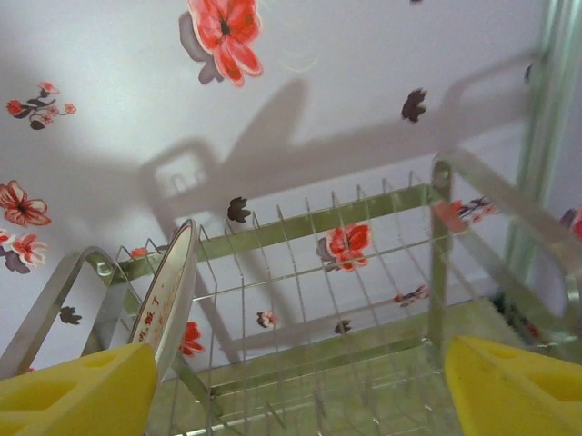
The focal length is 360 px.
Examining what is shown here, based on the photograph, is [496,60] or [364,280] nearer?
[496,60]

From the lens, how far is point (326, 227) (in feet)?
1.33

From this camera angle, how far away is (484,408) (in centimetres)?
7.6

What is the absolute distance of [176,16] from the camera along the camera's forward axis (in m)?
0.36

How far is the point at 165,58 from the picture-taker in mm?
381

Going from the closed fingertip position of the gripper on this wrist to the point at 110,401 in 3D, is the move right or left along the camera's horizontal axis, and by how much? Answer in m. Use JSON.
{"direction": "left", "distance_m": 0.040}

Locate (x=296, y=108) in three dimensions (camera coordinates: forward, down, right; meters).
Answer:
(0.430, -0.134, 0.004)

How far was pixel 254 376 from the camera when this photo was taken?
608 millimetres

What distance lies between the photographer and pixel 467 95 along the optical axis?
447 millimetres

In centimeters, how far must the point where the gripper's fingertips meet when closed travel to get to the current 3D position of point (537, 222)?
22.3

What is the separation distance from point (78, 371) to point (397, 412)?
0.58 metres

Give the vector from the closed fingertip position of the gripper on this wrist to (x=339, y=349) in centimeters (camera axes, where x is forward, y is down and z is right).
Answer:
(55.8, 20.4, 8.3)

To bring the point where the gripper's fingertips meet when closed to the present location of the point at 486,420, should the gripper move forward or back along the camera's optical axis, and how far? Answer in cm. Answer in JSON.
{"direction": "back", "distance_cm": 1.7}

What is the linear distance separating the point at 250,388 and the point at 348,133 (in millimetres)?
454

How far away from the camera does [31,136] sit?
1.334ft

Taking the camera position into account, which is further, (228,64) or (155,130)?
(155,130)

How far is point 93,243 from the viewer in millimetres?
497

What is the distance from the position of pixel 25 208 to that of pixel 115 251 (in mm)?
122

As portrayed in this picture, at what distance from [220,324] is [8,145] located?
40.0 cm

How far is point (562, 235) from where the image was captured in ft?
0.75

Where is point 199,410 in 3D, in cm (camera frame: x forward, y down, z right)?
(61.8, 33.7, -16.5)

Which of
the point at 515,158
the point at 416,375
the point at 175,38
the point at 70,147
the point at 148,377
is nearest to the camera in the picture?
the point at 148,377

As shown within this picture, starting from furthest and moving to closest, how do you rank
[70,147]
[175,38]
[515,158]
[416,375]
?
[416,375] > [515,158] > [70,147] > [175,38]

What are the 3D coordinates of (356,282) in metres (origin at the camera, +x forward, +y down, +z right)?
(0.607, 0.110, 0.109)

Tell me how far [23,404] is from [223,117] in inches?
15.39

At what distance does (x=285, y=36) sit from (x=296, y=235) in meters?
0.22

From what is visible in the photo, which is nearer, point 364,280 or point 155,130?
point 155,130
